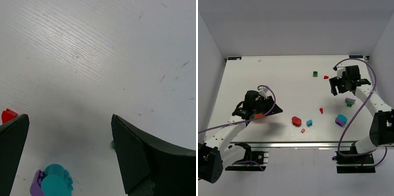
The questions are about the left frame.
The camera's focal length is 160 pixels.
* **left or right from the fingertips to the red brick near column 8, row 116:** left
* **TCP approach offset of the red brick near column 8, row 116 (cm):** 5
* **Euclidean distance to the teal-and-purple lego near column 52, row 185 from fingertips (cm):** 16
